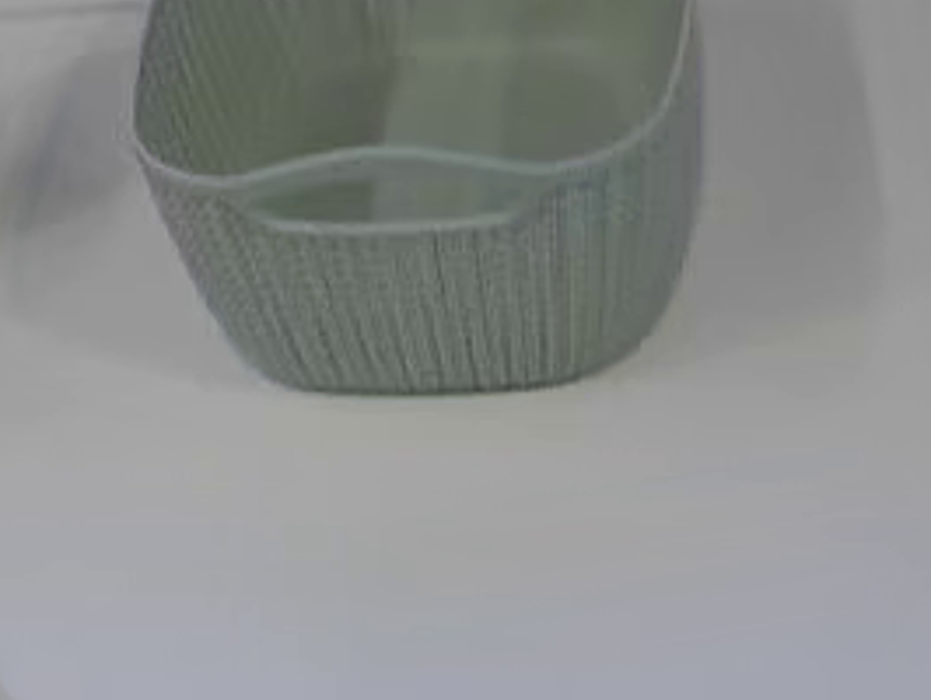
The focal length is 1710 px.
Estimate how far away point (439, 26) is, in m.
0.620
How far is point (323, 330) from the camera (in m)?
0.484
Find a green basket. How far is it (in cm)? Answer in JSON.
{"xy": [351, 1], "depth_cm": 61.2}
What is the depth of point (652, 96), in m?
0.567
